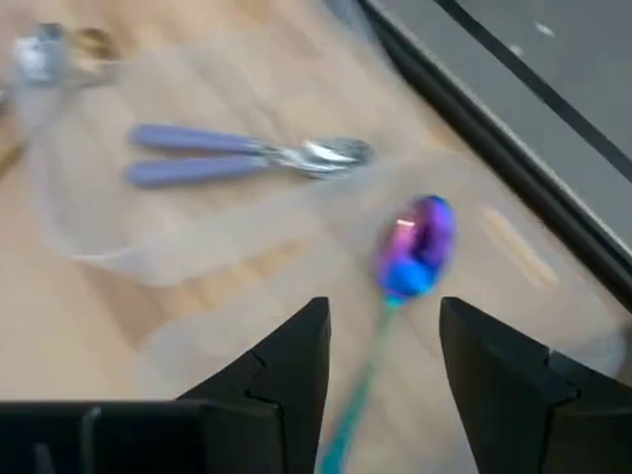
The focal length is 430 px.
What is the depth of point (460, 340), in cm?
9.2
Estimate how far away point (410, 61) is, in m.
0.34
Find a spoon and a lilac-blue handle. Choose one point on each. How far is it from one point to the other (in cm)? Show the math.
Spoon: at (416, 244), depth ≈ 25.3 cm
Lilac-blue handle: at (171, 137), depth ≈ 29.6 cm
Gap across the image ≈ 17.9 cm
Depth gap = 29.6 − 25.3 = 4.3 cm
Straight-line distance = √(gap across the image² + depth gap²) = √(17.9² + 4.3²) = 18.4 cm
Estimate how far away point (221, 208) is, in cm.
28.9
